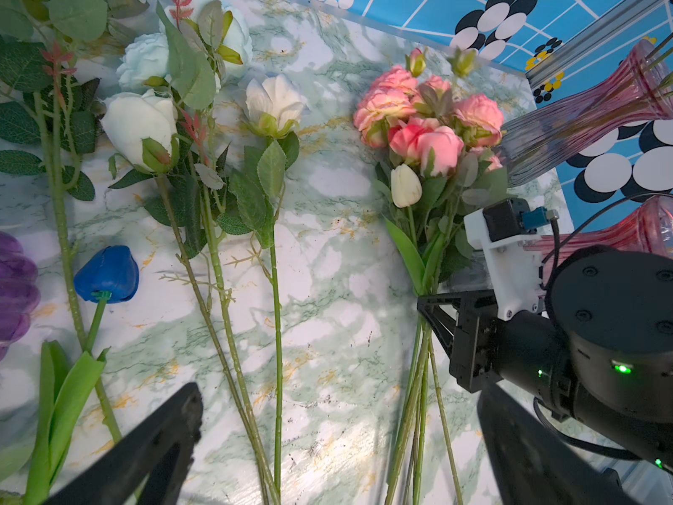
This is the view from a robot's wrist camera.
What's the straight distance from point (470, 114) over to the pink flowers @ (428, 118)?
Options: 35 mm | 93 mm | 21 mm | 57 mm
57 mm

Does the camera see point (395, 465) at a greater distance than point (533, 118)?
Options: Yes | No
No

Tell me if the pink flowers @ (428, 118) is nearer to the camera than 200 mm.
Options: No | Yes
No

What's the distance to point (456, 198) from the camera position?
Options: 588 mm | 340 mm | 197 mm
340 mm

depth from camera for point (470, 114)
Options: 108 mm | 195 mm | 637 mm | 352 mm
352 mm

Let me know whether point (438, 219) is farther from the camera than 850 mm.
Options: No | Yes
No

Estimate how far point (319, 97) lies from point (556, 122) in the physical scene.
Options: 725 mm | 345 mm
345 mm

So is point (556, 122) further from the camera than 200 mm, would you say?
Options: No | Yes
Yes

